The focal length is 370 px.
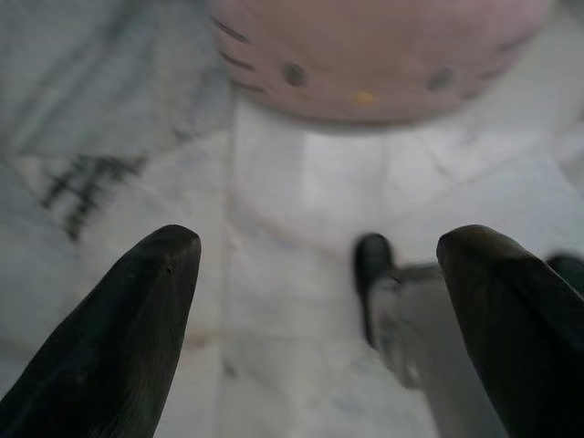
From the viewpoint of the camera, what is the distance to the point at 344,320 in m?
0.63

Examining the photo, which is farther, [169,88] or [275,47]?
[169,88]

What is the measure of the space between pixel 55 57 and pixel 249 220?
22.44 inches

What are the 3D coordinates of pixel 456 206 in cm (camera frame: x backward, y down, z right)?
(-62.3, -1.5, 27.1)

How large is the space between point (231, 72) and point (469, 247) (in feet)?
1.85

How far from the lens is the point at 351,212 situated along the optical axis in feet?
2.08

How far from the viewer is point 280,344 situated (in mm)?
634

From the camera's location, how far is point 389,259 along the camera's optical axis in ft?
1.98

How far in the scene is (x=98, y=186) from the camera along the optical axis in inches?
26.56

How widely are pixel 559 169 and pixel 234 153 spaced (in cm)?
54.7

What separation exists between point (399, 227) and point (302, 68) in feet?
0.99

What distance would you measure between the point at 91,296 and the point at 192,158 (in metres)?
0.61

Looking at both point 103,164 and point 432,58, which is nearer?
point 432,58

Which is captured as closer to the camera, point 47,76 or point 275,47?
point 275,47

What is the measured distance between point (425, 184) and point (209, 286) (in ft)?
1.34

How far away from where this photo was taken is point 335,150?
637mm

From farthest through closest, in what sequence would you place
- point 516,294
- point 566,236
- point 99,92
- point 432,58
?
point 99,92, point 566,236, point 432,58, point 516,294

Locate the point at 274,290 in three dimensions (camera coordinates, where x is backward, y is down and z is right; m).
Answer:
(-0.638, 0.128, -0.036)

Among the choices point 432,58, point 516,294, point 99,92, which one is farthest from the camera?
point 99,92

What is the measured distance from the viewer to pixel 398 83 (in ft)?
1.65

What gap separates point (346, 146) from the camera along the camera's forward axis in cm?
63.6

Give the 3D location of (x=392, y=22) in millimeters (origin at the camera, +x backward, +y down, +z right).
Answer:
(-417, -216, 109)

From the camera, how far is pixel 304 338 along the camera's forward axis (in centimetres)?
63.1
